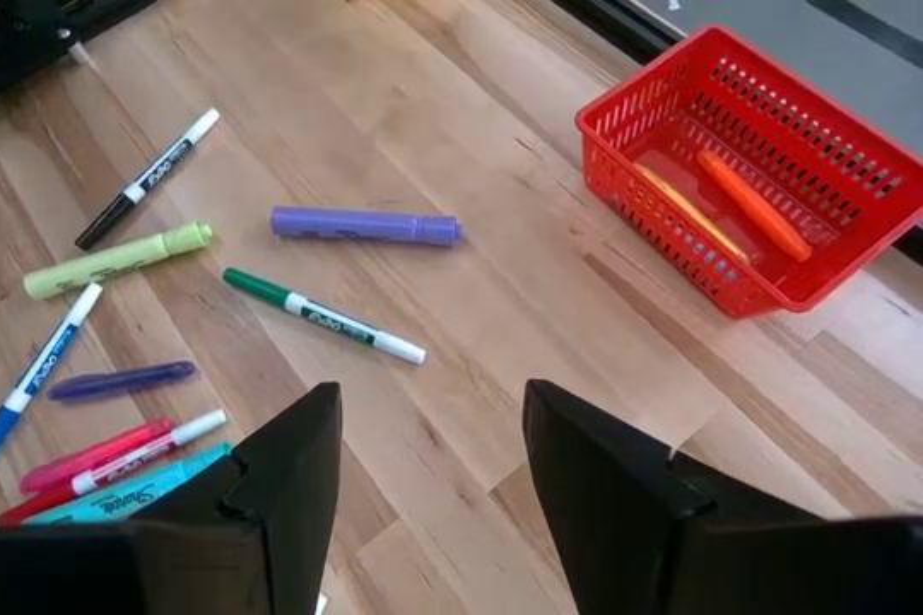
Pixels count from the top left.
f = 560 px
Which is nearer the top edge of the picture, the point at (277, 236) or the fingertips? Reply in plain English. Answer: The point at (277, 236) is closer to the top edge than the fingertips.
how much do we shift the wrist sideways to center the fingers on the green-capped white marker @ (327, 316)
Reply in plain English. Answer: Roughly 4.5 cm to the left for the green-capped white marker @ (327, 316).
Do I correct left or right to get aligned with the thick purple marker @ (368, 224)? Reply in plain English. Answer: Left, no doubt.
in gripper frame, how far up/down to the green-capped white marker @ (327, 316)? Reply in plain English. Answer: The TCP, moving up or down in gripper coordinates to center on the green-capped white marker @ (327, 316), needs to go 6.6 cm down.
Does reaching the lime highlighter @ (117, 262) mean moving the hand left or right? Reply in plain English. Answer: Left, that's it.
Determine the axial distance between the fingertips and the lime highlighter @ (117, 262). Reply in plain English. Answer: 24.8 cm.
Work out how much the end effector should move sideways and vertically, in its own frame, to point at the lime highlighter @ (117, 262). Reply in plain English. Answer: To line the gripper up with the lime highlighter @ (117, 262) in its own frame, it should move 18.5 cm to the left and 4.2 cm down.
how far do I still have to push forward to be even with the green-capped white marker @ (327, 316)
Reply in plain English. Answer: Around 21.2 cm to go.
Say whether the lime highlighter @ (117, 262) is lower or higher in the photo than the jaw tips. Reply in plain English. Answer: The lime highlighter @ (117, 262) is higher in the photo.
